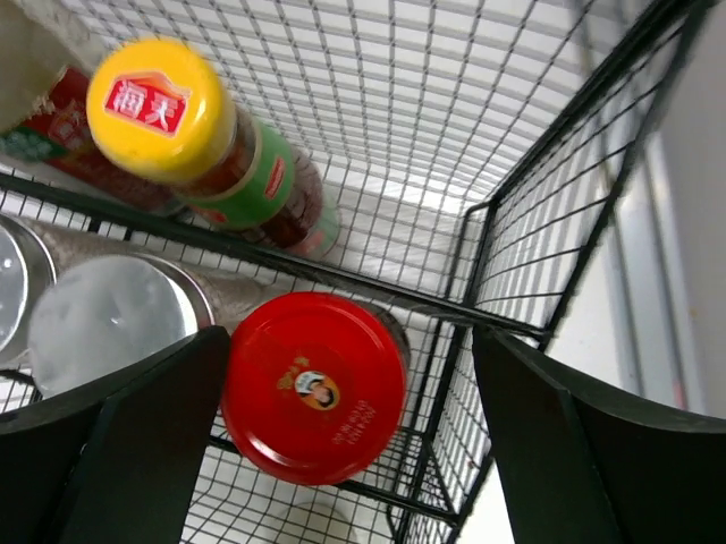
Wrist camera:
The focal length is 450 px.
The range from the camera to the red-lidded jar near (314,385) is 147 mm.
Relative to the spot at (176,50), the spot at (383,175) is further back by 225 mm.
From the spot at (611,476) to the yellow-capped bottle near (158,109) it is 115 mm.
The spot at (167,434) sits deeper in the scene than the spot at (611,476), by 39 mm.
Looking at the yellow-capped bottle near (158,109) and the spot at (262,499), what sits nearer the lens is the yellow-capped bottle near (158,109).
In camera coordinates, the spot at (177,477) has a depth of 110 mm.
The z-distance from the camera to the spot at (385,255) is 323 mm.
